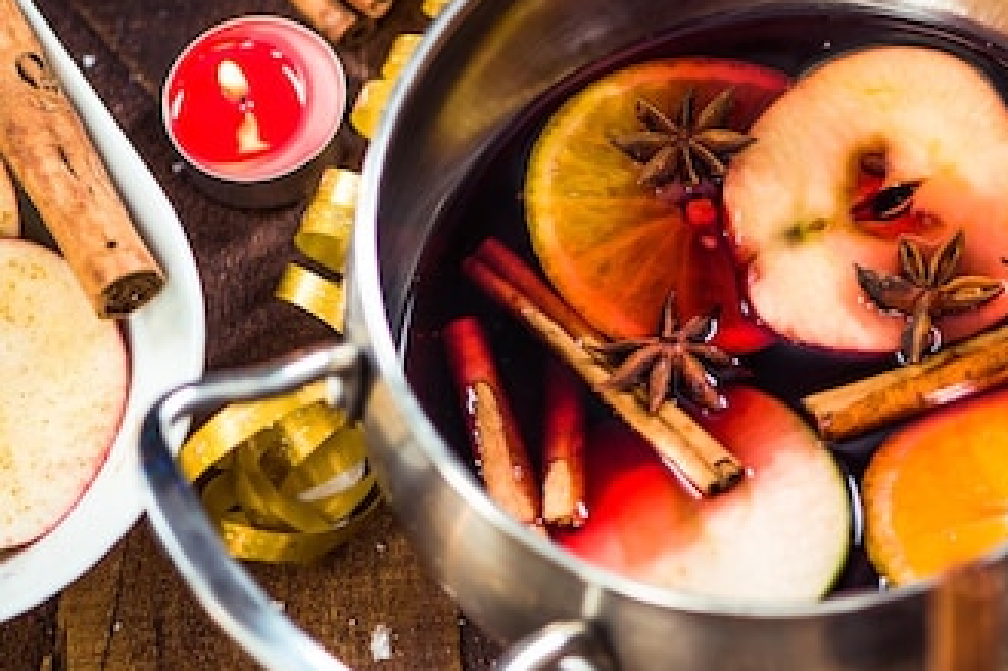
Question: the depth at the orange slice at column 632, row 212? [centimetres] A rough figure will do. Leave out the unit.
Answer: 82

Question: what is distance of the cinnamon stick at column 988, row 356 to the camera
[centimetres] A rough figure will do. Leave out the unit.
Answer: 79

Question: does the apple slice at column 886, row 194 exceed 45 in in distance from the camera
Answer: No.

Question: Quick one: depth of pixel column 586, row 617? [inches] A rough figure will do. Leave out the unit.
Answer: 28

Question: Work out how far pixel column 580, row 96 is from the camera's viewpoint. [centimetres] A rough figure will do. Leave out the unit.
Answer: 84

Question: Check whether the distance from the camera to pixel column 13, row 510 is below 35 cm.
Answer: No.

